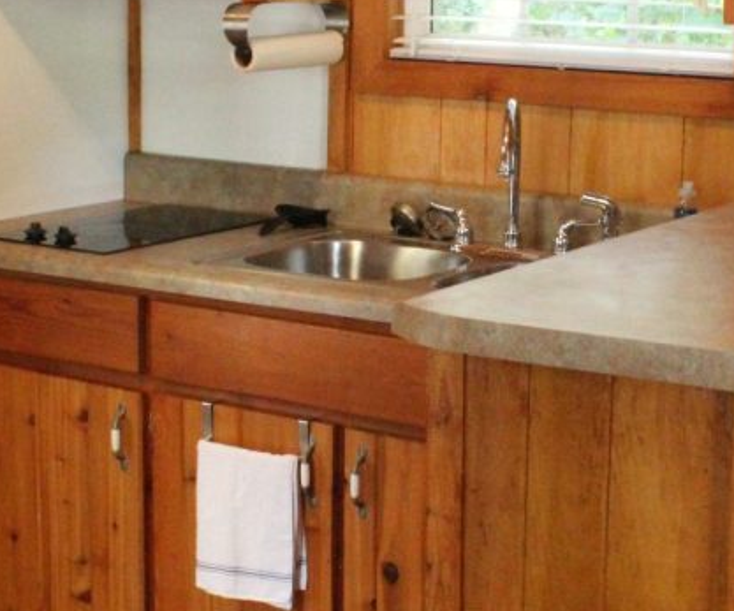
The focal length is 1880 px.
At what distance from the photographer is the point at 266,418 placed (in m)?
3.35

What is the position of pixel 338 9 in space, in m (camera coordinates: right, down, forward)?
(-0.06, -0.60, 3.79)

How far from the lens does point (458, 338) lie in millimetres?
2141

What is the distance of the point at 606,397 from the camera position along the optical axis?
2193 millimetres

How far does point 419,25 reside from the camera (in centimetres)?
379

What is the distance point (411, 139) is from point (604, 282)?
149cm

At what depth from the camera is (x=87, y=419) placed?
141 inches

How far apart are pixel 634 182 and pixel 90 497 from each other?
3.92 ft

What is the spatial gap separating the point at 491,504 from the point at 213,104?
6.41ft

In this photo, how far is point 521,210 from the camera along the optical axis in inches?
144

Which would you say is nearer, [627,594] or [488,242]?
[627,594]

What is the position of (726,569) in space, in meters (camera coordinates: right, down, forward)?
(0.41, 0.30, 2.13)

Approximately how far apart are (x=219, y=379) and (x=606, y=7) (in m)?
1.03

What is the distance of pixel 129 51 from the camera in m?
4.17

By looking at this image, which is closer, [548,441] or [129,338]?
[548,441]

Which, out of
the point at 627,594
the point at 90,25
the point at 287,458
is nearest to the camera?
the point at 627,594

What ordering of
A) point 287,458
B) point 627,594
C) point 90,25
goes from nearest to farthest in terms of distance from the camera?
point 627,594
point 287,458
point 90,25

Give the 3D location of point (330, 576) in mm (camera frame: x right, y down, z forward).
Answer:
(-64, 475, 3316)

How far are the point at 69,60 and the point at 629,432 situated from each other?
2.19 metres

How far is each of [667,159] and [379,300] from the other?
2.28 feet

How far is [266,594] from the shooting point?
3.34 m

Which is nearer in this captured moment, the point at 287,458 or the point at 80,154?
the point at 287,458

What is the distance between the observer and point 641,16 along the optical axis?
3.56 meters
